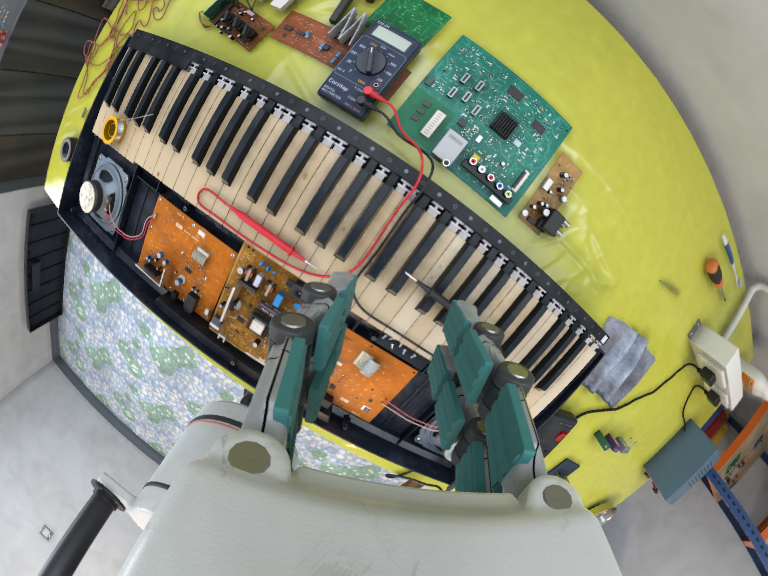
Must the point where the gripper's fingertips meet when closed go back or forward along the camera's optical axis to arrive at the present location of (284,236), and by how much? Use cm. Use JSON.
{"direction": "forward", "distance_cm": 17.3}

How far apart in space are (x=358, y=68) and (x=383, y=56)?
0.032m

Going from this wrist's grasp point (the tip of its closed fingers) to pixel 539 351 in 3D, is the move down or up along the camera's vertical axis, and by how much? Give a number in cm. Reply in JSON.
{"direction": "down", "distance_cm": 5.2}

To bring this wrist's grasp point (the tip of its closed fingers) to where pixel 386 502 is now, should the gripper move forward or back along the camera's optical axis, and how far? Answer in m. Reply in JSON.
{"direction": "back", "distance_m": 0.102}

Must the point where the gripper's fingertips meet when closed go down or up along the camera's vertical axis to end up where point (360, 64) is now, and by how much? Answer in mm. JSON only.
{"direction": "up", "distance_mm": 281}

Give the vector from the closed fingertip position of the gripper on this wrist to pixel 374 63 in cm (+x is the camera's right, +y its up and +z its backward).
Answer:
(-1.6, 28.1, -13.2)

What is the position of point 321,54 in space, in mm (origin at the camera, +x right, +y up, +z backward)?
(-79, 294, -298)

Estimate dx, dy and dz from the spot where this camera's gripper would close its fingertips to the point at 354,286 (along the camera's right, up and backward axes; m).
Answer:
(-0.020, 0.028, -0.002)

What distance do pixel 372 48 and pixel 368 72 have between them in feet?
0.102

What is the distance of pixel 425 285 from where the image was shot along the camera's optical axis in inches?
12.34

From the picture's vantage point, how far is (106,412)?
156.3cm

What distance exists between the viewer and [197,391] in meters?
1.407

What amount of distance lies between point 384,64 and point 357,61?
0.102ft

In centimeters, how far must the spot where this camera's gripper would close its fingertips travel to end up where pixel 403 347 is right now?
26.2

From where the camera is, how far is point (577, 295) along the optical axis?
391 mm

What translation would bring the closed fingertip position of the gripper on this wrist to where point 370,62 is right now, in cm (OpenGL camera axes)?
(-2.0, 27.7, -12.5)

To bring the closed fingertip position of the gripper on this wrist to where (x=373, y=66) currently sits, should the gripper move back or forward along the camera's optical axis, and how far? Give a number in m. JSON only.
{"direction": "forward", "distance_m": 0.133}

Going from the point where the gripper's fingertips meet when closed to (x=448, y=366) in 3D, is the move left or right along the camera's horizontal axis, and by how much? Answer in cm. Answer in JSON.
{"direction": "right", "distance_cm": 2.7}

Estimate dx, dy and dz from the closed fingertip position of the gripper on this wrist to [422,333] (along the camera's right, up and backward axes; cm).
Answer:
(4.0, -2.6, -20.4)

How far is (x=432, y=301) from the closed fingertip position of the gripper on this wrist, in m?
0.186
